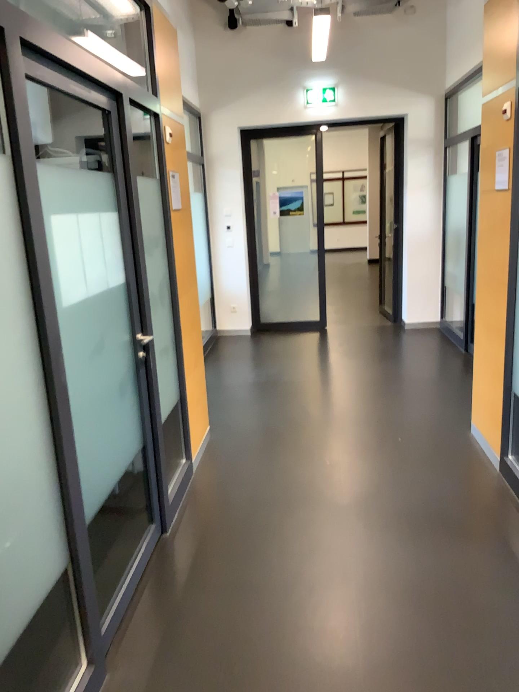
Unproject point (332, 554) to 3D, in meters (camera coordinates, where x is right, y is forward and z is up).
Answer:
(0.34, 2.64, -0.98)

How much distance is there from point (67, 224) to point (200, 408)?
190 cm

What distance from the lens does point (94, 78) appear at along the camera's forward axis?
6.76ft

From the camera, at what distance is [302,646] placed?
83.0 inches

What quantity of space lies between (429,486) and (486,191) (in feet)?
5.67

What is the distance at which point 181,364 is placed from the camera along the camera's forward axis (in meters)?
3.44

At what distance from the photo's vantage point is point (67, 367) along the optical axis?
1.88m

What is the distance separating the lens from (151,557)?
266 centimetres

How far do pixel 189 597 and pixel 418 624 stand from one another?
916 millimetres

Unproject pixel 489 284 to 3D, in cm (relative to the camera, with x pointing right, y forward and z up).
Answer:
(138, 345, 33)

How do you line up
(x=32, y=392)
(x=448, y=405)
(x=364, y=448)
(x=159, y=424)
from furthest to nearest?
(x=448, y=405)
(x=364, y=448)
(x=159, y=424)
(x=32, y=392)

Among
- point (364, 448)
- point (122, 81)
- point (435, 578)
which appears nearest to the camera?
point (122, 81)

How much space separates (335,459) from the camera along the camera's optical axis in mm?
3609

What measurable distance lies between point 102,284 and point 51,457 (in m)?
0.81

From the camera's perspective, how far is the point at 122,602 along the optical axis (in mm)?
2307

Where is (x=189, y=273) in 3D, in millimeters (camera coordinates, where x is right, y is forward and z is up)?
(-431, 3607, 407)

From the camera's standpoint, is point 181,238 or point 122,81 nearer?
point 122,81

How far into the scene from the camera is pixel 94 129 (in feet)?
10.9

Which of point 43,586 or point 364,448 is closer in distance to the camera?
point 43,586

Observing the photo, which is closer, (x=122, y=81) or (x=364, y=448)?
(x=122, y=81)

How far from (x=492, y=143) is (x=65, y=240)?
250cm

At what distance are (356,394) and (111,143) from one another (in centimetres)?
298

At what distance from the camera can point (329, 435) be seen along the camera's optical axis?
3986mm
